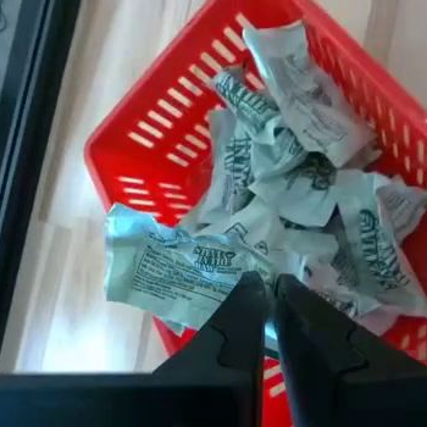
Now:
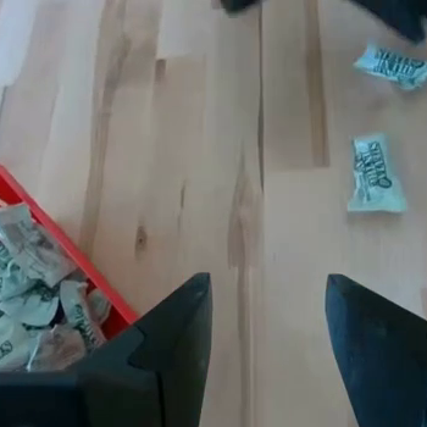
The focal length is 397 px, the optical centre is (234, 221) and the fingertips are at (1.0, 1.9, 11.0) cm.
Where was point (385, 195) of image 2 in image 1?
out of view
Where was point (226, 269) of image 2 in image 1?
out of view
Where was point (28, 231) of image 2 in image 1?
[300, 72]
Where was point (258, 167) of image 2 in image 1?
out of view
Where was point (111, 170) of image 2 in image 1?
out of view
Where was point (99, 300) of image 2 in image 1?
[400, 202]
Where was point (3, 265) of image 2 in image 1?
[258, 125]
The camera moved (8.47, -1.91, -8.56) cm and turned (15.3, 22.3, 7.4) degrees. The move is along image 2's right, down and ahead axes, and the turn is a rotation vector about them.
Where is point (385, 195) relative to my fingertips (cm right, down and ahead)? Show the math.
Match in image 1: out of view, so can't triangulate
Depth by eye ≈ 22.6 cm
Right of the camera = (x - centre x) × depth / focal length = (385 - 234) × 22.6 / 397 = 8.6 cm
Down from the camera = (y - centre y) × depth / focal length = (195 - 221) × 22.6 / 397 = -1.5 cm
From the fingertips = (right, down, depth) - fingertips = (8.6, -1.5, 22.6) - (1.0, 1.9, 11.0) = (7.6, -3.4, 11.6) cm
Between the fingers? no
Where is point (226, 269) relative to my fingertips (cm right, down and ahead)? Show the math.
Match in image 1: out of view, so can't triangulate
Depth by eye ≈ 24.5 cm
Right of the camera = (x - centre x) × depth / focal length = (226 - 234) × 24.5 / 397 = -0.5 cm
Down from the camera = (y - centre y) × depth / focal length = (269 - 221) × 24.5 / 397 = 3.0 cm
From the fingertips = (right, down, depth) - fingertips = (-0.5, 3.0, 24.5) - (1.0, 1.9, 11.0) = (-1.5, 1.1, 13.5) cm
Between the fingers? no
